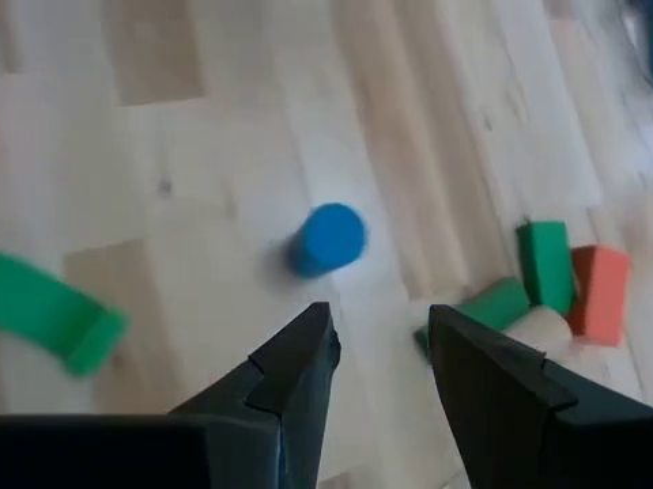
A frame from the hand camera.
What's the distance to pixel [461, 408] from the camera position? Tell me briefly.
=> Looks like 8.8cm.
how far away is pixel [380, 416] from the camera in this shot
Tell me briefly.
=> 25.1cm or so.
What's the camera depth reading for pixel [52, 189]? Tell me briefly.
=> It's roughly 23.0cm from the lens.
